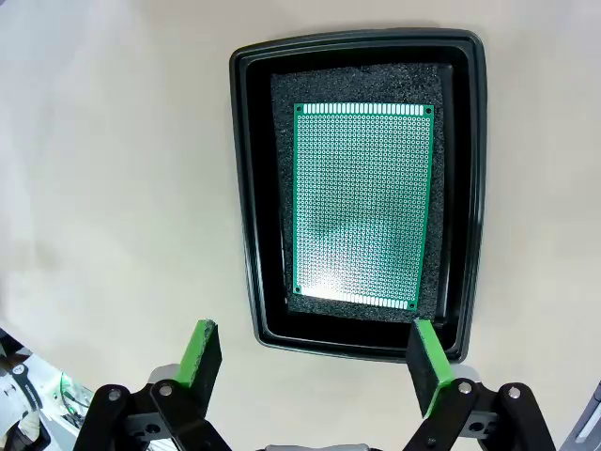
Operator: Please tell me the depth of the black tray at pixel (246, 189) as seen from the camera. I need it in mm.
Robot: 194
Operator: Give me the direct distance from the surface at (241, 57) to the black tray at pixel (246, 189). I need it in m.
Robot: 0.078
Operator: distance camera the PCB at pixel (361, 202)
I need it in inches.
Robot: 7.6
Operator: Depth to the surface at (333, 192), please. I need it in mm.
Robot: 196
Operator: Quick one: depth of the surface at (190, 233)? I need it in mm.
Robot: 252
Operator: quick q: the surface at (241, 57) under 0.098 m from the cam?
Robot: no
